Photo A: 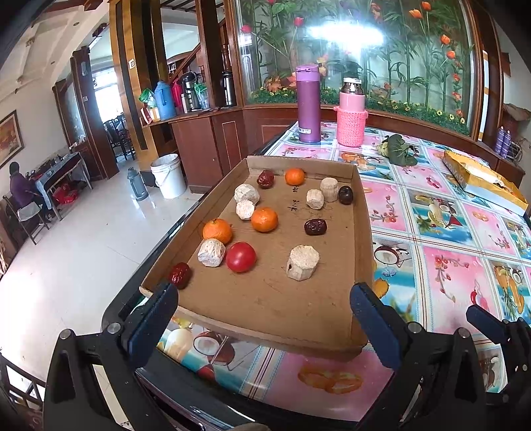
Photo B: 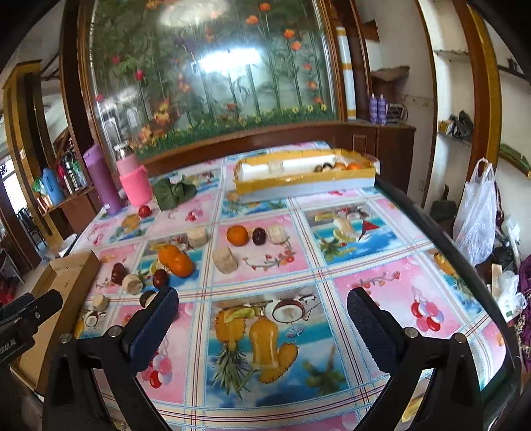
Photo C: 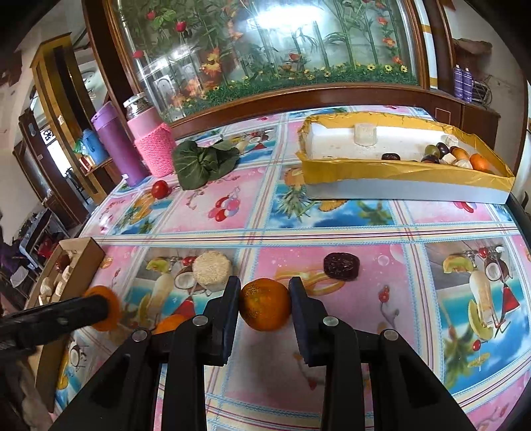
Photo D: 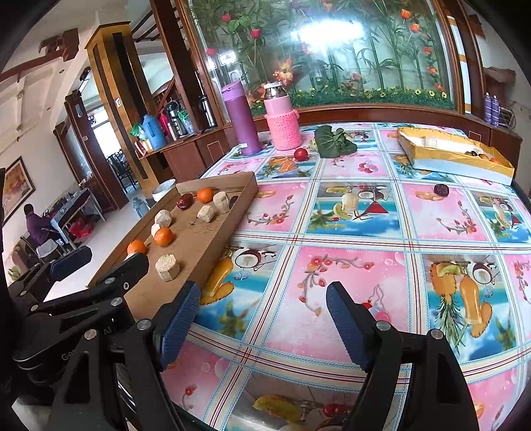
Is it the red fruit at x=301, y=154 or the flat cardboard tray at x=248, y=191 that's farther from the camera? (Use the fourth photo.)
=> Given the red fruit at x=301, y=154 and the flat cardboard tray at x=248, y=191, the farther one from the lens is the red fruit.
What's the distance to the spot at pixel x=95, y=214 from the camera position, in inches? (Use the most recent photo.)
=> The distance from the camera to the spot at pixel x=95, y=214 is 122.3 inches.
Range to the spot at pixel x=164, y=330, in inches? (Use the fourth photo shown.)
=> From where the picture was taken, the spot at pixel x=164, y=330 is about 2.7 inches away.
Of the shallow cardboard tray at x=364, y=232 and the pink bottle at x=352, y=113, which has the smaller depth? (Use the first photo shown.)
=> Of the shallow cardboard tray at x=364, y=232 and the pink bottle at x=352, y=113, the shallower in depth is the shallow cardboard tray.
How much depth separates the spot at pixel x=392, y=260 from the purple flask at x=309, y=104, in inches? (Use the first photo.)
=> Subtracting the depth of the spot at pixel x=392, y=260 from that of the purple flask at x=309, y=104 gives 10.5 inches.
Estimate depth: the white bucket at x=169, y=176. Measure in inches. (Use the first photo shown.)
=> The white bucket at x=169, y=176 appears at a camera distance of 68.1 inches.
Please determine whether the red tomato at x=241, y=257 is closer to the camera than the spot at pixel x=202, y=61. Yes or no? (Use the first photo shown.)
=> yes
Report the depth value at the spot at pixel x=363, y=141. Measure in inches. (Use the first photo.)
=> The camera is separated from the spot at pixel x=363, y=141 by 20.7 inches.
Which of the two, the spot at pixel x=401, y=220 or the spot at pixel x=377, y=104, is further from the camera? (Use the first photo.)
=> Between the spot at pixel x=377, y=104 and the spot at pixel x=401, y=220, the one that lies farther from the camera is the spot at pixel x=377, y=104.
